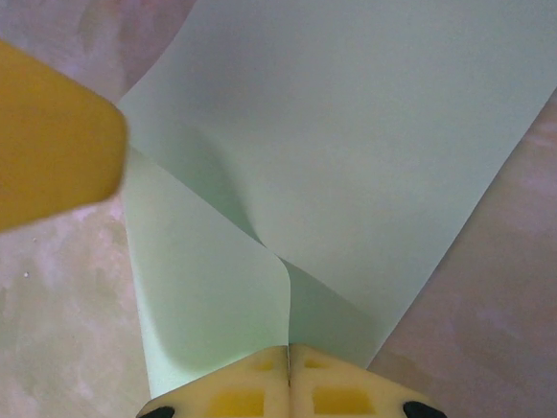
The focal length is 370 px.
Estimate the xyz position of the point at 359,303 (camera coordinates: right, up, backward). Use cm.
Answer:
(2.0, -2.3, -9.0)

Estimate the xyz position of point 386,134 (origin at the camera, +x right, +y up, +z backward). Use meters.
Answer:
(0.026, 0.018, -0.090)

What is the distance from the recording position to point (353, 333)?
90 mm

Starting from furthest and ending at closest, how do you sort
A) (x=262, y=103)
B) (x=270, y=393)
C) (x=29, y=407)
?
1. (x=29, y=407)
2. (x=262, y=103)
3. (x=270, y=393)

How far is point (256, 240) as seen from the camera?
10.2 centimetres

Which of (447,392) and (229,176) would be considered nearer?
(447,392)

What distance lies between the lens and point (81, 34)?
13.6cm

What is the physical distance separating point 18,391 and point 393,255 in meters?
0.145

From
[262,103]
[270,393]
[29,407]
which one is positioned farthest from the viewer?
[29,407]

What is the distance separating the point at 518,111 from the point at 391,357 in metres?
0.061

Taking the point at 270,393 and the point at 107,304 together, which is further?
the point at 107,304

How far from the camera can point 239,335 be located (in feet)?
0.332

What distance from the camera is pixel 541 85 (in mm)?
78

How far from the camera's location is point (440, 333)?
82mm

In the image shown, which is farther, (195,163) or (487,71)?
(195,163)

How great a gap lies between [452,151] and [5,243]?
6.37 inches

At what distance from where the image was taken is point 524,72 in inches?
3.13

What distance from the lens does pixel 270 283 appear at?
0.099m

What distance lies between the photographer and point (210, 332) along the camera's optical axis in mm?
105

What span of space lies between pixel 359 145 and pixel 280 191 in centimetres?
2.4

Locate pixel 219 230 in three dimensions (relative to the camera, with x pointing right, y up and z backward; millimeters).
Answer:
(-17, -6, -107)

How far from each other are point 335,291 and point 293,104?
50 millimetres
